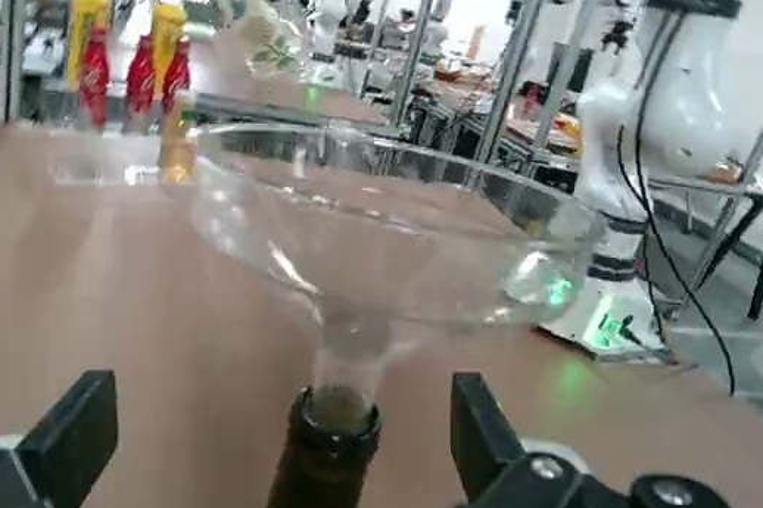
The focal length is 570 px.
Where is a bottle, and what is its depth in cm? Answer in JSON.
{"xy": [140, 80], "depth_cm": 110.4}
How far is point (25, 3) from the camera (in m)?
1.18
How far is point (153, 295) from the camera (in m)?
0.76
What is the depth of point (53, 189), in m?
1.00
